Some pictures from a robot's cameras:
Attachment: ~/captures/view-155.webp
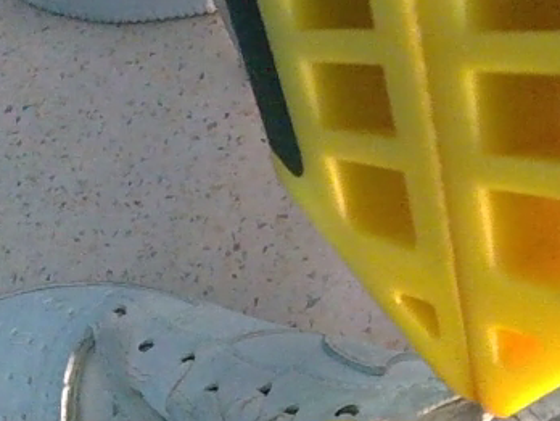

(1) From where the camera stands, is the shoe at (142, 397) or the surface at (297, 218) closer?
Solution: The shoe at (142, 397).
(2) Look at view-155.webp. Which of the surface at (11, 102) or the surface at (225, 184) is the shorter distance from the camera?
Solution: The surface at (225, 184).
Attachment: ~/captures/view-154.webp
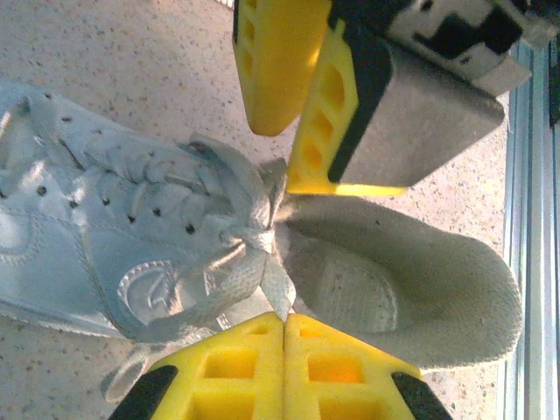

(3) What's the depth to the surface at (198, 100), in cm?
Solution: 23.5 cm.
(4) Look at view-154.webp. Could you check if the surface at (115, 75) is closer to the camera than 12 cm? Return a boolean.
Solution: False
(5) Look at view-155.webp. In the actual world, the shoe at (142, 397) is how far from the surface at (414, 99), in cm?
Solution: 11.7 cm.
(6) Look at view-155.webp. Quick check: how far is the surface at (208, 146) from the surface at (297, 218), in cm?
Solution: 5.4 cm.
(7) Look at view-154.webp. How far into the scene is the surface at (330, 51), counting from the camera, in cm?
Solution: 8.1 cm.
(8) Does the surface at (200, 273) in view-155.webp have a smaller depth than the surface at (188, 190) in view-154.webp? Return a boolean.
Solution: False
